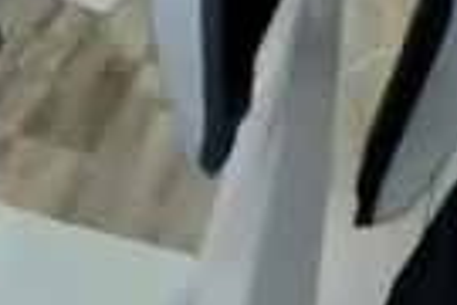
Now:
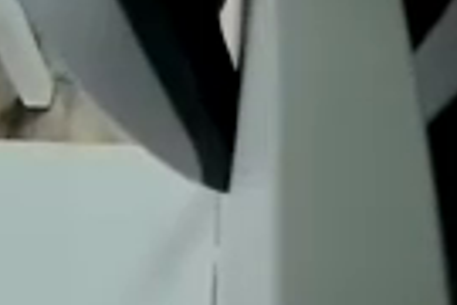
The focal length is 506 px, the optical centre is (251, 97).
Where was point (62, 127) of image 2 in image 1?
out of view
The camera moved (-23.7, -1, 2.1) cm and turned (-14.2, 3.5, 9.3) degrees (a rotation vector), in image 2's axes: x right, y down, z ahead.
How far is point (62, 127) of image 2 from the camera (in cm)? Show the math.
Same point in image 1: out of view, so can't triangulate
Estimated depth ≈ 96.5 cm
